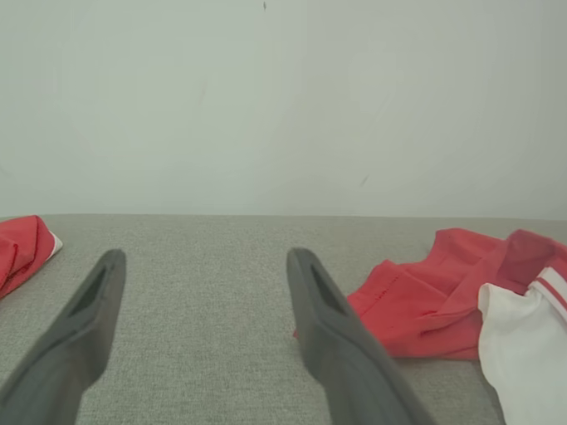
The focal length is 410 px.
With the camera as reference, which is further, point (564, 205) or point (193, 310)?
point (564, 205)

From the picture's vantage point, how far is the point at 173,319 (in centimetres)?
28.9

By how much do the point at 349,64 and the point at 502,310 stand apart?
1.431 ft

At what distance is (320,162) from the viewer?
67.0 cm

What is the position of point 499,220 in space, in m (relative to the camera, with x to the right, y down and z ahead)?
(0.273, 0.013, 0.573)

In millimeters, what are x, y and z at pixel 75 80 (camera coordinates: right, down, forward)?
(-294, -192, 546)

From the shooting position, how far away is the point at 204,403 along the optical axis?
0.747 ft

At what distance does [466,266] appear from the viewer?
381mm

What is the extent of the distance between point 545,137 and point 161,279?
26.85 inches

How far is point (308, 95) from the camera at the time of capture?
0.630 meters

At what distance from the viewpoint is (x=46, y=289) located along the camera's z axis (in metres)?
0.305

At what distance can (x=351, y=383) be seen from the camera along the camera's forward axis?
7.3 centimetres

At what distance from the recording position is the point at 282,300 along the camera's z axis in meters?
0.326

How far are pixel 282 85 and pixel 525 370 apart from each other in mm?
469

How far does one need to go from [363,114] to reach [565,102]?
0.325 meters

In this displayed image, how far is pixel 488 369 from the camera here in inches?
11.06

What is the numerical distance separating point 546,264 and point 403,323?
11.4 centimetres

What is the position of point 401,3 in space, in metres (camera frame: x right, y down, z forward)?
(0.158, -0.286, 0.616)

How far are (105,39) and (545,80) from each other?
2.162 feet

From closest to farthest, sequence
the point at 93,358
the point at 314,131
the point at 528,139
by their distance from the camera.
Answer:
1. the point at 93,358
2. the point at 314,131
3. the point at 528,139

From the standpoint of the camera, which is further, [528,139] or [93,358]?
[528,139]

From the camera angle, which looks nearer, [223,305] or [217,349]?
[217,349]

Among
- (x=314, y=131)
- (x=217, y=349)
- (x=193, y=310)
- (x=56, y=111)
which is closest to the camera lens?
(x=217, y=349)
